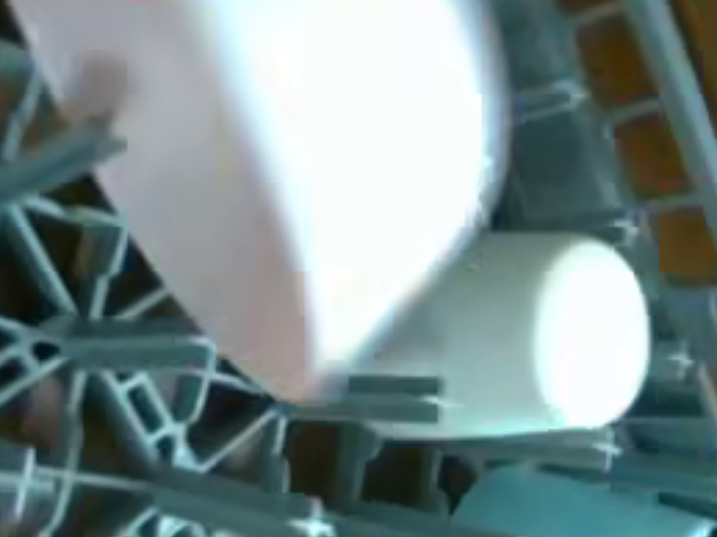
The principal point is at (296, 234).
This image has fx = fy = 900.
Prompt: Using the camera axes x right, y down, z forward, what are the x, y, z coordinates of the pale cup in centimeters?
Response: (6.9, 2.8, 25.2)

